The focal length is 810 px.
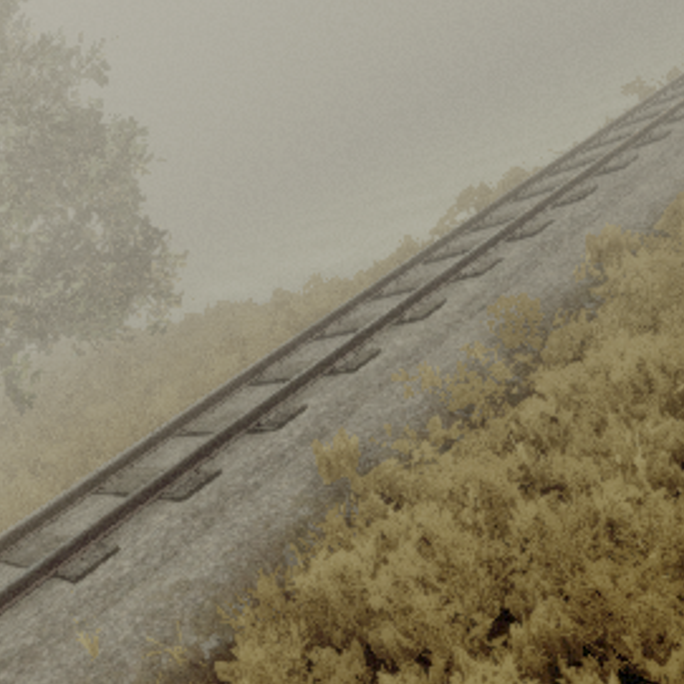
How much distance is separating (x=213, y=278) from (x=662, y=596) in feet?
104

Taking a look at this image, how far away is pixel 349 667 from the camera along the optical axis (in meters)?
5.02

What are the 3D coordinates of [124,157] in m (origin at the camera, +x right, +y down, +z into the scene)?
(-5.13, -4.24, 18.70)

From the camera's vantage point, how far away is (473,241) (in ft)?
45.2

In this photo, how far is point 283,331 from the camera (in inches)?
569

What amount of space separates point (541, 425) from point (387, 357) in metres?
2.70

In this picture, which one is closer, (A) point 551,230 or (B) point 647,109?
(A) point 551,230

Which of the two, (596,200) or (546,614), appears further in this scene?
(596,200)

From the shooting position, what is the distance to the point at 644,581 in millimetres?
4589

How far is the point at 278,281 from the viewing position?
25683mm

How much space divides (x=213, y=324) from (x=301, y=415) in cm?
913

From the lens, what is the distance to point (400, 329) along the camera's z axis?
1071 centimetres

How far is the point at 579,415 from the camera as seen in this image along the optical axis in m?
7.48

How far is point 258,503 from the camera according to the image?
7.49 m

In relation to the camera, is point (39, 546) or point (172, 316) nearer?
point (39, 546)

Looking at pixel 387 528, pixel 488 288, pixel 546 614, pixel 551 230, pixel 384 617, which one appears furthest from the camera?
pixel 551 230

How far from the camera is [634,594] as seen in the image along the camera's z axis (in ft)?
14.6

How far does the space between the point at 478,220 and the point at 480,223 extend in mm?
123

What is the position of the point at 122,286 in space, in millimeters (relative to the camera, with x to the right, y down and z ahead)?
(-5198, -1271, 18522)

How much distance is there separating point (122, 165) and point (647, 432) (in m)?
15.1

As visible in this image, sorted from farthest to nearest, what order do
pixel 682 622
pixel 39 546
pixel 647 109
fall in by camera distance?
pixel 647 109, pixel 39 546, pixel 682 622

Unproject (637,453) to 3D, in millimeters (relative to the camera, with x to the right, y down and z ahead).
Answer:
(2033, 826, 6161)
